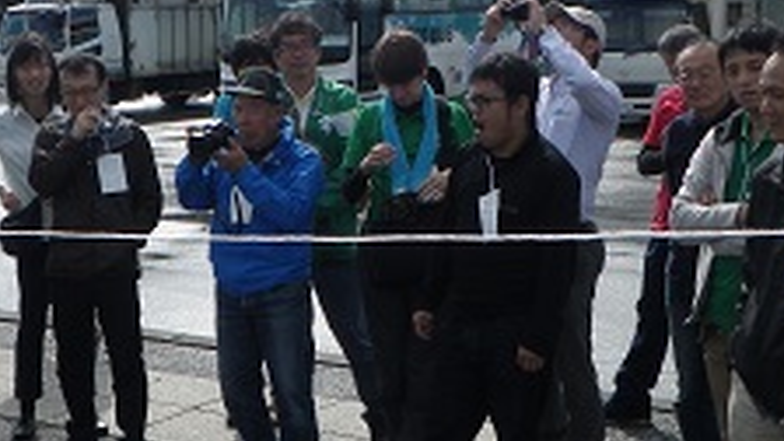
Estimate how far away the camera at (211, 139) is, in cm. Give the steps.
Edge pixels: (186, 135), (235, 135)
Physical size ≈ 17.8 cm
Apparent size = 235 - 186 = 49 px
Focal length ≈ 1420 px
Distance = focal length · physical size / apparent size = 1420 · 17.8 / 49 = 515.8 cm
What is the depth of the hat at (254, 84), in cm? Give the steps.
Edge pixels: (225, 87), (290, 98)
Physical size ≈ 24.3 cm
Apparent size = √((290 - 225)² + (98 - 87)²) = 66 px
Distance = focal length · physical size / apparent size = 1420 · 24.3 / 66 = 522.8 cm
